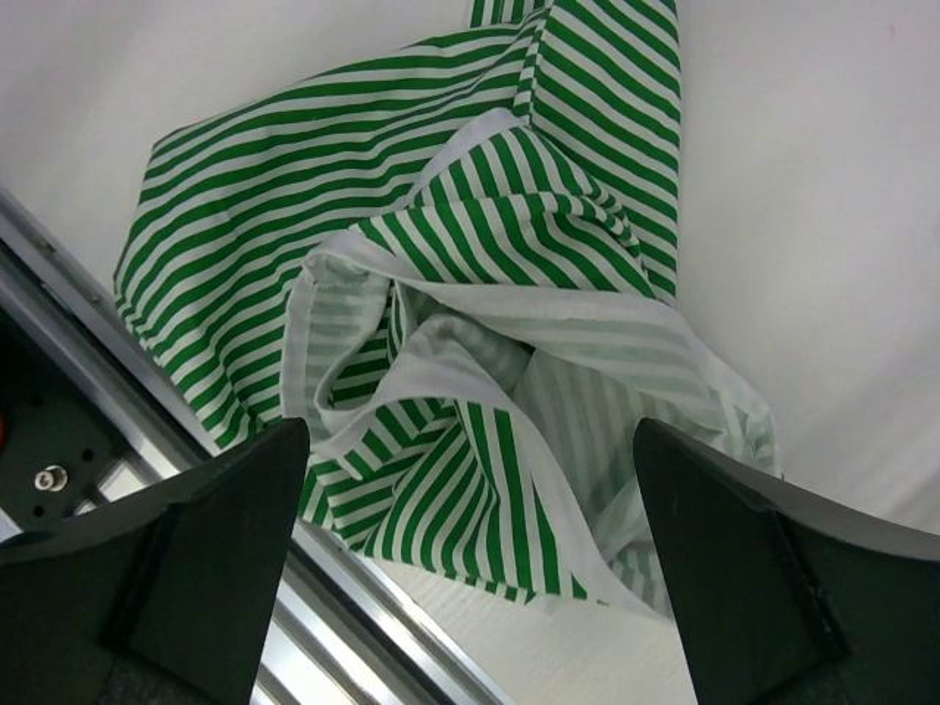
Looking at this photo, what's the depth of the cloth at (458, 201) (inches)? Round it. Spell it out.
=> Eight inches
